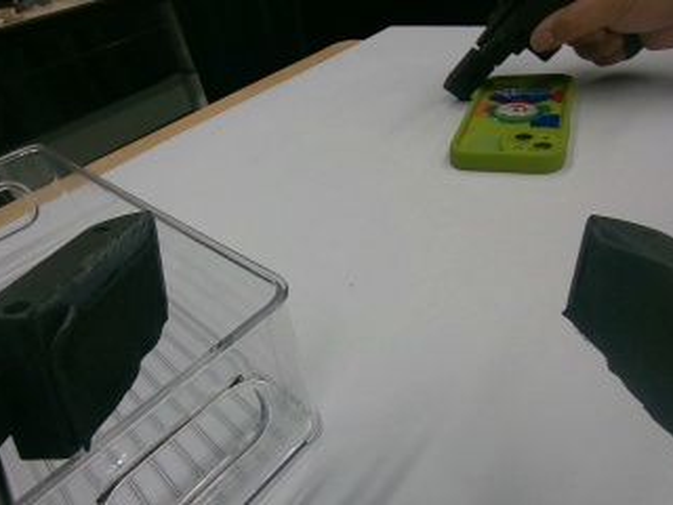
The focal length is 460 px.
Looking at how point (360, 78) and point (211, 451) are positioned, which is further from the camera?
point (360, 78)

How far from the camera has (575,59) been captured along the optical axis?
0.448 metres

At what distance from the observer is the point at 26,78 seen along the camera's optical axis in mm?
1455

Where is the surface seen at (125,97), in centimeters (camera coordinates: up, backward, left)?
(57.8, -169.5, 79.0)

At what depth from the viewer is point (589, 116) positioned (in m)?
0.351

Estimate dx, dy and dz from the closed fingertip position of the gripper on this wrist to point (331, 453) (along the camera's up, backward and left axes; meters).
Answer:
(-0.074, -0.061, 0.011)

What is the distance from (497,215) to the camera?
0.893 feet

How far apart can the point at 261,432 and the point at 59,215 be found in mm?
243

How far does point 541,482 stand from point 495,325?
0.071m

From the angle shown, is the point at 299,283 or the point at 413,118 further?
the point at 413,118

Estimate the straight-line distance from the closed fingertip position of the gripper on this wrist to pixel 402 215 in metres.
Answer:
0.182

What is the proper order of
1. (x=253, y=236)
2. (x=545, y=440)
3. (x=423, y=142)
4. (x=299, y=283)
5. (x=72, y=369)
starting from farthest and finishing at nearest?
(x=423, y=142) > (x=253, y=236) > (x=299, y=283) > (x=545, y=440) > (x=72, y=369)

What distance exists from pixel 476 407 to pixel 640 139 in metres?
0.248

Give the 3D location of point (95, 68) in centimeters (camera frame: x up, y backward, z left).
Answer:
(65.0, -159.6, 84.9)

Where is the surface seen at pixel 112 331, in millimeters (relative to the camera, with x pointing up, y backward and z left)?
(-13, -77, 38)

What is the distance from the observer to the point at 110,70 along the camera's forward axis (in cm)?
163.6

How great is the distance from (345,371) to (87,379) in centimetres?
14.2

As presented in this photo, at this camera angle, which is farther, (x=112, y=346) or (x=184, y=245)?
(x=184, y=245)

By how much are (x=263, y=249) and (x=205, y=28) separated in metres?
2.317

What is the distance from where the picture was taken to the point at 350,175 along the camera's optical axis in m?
0.342

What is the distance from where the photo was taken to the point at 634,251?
0.075 meters

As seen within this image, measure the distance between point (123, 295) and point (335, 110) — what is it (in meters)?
0.404

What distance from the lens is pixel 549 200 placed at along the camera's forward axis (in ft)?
0.900

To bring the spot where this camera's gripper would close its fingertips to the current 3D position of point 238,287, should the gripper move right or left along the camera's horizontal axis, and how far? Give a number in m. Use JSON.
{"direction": "left", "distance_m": 0.045}

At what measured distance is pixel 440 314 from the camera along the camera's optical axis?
218 millimetres

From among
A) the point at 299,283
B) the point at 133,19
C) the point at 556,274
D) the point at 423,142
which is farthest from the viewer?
the point at 133,19

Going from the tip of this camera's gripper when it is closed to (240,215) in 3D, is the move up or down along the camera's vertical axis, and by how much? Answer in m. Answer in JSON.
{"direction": "up", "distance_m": 0.028}
